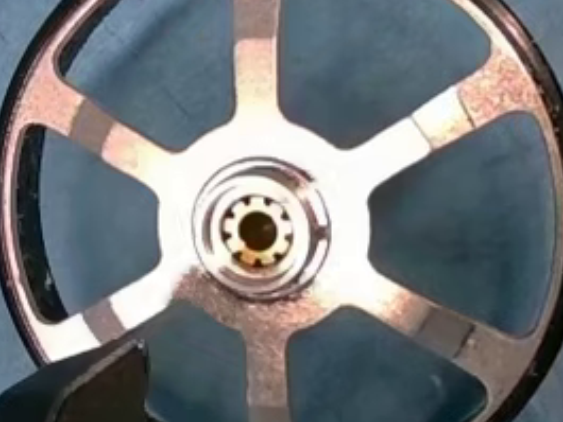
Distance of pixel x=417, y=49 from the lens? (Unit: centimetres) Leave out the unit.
14

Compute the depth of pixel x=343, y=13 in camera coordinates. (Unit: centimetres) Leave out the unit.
14

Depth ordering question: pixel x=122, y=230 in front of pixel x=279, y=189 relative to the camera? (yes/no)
No.

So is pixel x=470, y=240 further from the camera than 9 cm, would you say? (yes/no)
Yes.

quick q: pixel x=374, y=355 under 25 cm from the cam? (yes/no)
Yes.

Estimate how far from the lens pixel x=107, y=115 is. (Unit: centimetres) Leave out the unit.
12

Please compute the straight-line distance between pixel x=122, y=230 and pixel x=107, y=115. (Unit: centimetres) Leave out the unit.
3

